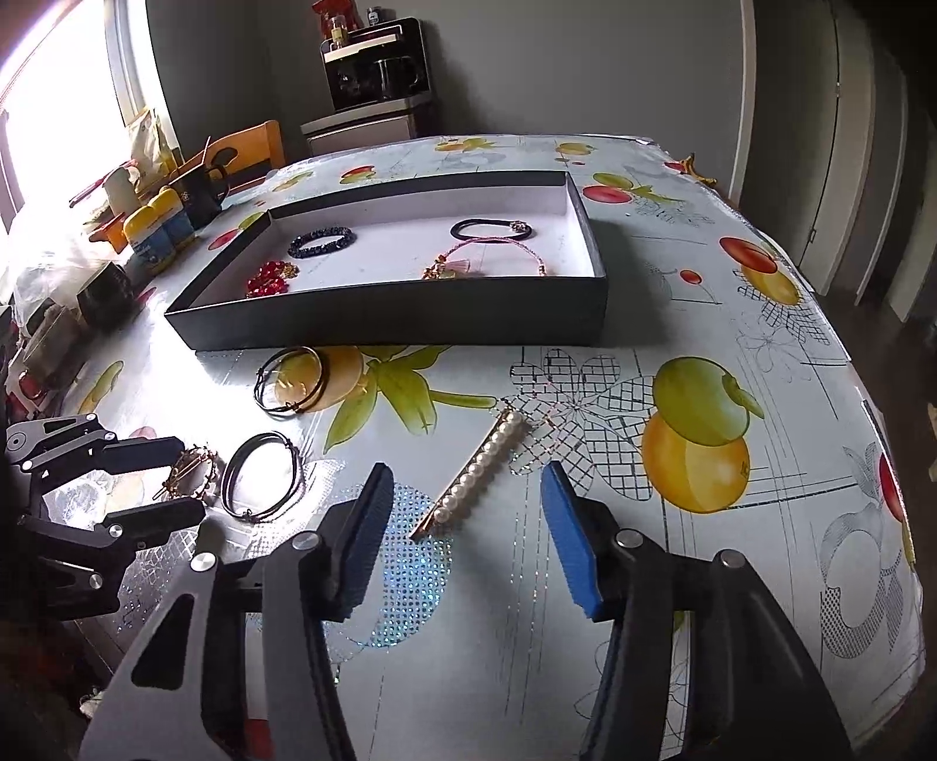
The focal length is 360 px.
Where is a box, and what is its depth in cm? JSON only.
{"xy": [362, 294], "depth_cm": 16.9}
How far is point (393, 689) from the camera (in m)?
0.088
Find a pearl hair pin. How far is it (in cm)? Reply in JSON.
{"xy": [509, 424], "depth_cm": 15.0}
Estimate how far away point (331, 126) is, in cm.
92.1
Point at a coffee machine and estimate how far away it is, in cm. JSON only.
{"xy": [359, 83], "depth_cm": 99.2}
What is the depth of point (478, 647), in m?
0.097
